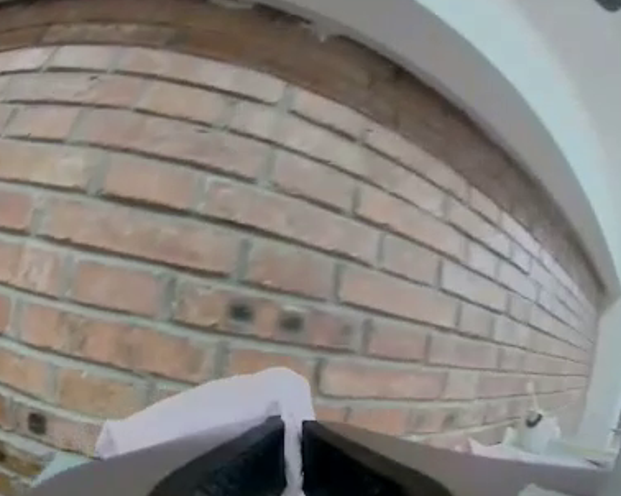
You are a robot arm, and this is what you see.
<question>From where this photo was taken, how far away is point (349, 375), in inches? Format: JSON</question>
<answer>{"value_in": 11.4}</answer>
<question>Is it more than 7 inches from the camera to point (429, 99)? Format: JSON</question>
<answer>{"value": true}</answer>
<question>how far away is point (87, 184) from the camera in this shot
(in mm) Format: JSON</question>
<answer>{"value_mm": 220}</answer>
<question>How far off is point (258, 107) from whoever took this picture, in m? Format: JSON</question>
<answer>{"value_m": 0.314}</answer>
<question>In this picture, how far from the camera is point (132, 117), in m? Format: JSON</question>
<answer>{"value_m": 0.252}</answer>
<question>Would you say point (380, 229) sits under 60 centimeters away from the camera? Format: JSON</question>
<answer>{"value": true}</answer>
